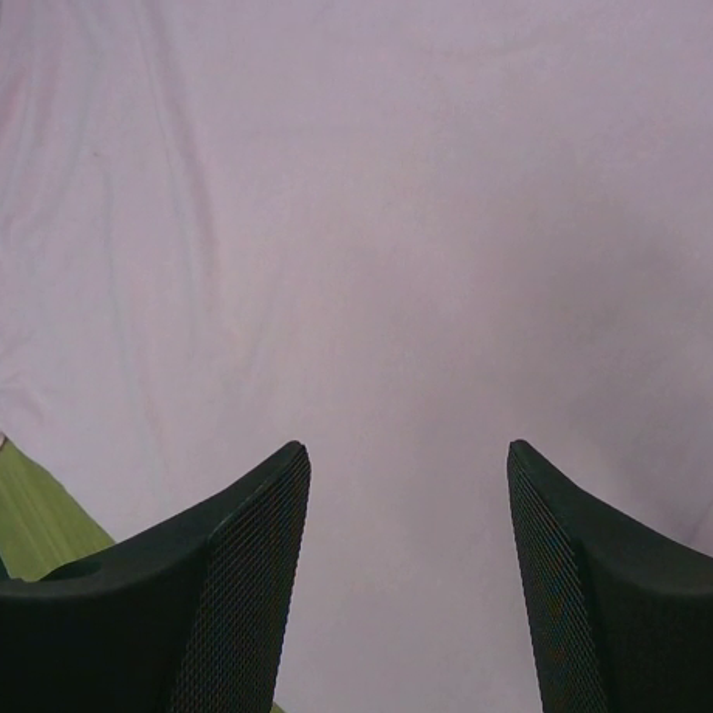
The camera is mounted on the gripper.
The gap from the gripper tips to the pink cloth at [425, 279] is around 12 centimetres.
